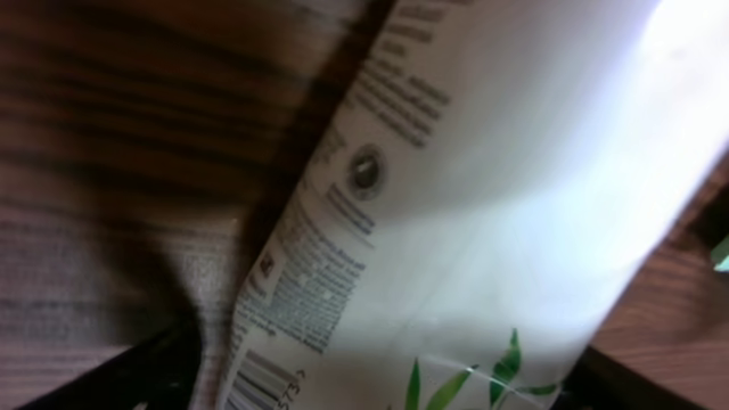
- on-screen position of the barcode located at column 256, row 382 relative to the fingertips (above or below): Below
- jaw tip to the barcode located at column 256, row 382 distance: 28 millimetres
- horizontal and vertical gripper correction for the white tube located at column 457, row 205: Right 14 millimetres; up 49 millimetres
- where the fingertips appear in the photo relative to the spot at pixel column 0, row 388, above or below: Above
